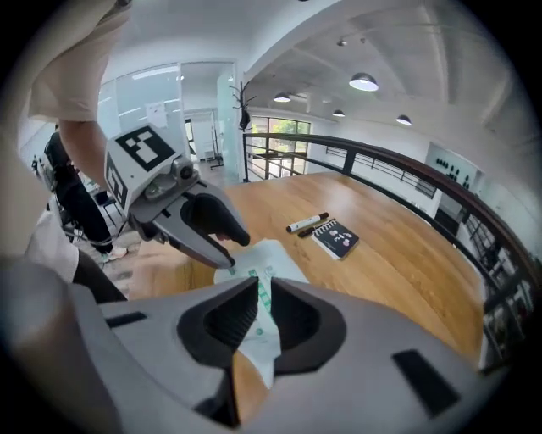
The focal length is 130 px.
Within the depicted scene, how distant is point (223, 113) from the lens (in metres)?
2.18

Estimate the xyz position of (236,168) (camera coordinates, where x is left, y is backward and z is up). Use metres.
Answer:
(0.591, -2.482, 0.951)

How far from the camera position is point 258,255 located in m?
0.20

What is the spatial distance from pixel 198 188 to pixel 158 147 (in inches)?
2.85

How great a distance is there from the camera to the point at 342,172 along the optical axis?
2.726 feet

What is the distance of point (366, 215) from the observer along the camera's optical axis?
0.36 meters

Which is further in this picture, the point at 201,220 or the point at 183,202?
the point at 201,220

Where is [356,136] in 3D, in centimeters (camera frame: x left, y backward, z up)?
(-396.4, -431.5, 342.3)

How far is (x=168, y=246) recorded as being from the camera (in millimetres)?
255

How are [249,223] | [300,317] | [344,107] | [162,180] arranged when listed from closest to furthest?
[300,317] → [162,180] → [249,223] → [344,107]

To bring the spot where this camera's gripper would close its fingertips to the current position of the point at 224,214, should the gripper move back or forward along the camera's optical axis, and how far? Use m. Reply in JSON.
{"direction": "forward", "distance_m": 0.064}

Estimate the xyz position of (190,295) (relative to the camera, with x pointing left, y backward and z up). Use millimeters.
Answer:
(42, -58, -45)

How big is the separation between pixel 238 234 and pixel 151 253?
0.25 meters

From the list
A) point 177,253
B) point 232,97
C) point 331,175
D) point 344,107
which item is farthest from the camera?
point 344,107

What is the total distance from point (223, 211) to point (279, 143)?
20.738ft

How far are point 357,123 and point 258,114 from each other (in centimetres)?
419.6

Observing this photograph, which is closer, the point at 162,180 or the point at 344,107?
the point at 162,180

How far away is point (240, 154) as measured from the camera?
228.3 cm

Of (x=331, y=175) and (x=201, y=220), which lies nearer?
(x=201, y=220)

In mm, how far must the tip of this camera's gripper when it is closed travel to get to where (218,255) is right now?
48

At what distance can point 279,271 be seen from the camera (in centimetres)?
17.6

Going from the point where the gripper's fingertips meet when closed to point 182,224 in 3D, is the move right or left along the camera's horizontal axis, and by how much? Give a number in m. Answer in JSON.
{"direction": "left", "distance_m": 0.081}

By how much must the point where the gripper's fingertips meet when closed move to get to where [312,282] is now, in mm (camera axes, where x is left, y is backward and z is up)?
(-87, -92, -65)

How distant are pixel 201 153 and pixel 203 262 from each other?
529.5 cm

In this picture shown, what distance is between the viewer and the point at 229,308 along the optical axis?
62mm

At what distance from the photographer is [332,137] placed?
836 millimetres

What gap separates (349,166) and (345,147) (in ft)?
0.45
